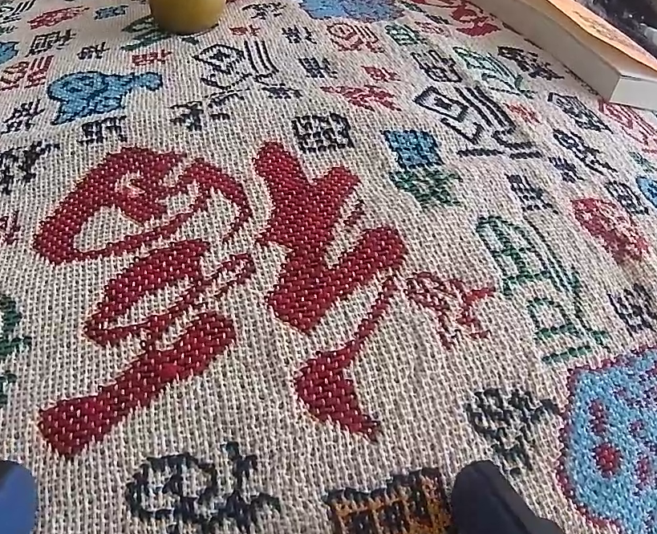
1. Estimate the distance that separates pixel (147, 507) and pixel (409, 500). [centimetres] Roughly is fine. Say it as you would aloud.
Six centimetres.
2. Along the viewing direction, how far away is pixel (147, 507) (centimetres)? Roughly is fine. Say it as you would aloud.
Ten centimetres.
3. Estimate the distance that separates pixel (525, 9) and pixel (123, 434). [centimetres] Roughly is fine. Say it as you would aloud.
Forty centimetres.
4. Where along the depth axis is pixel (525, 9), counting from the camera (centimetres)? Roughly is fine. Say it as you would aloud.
Thirty-four centimetres.
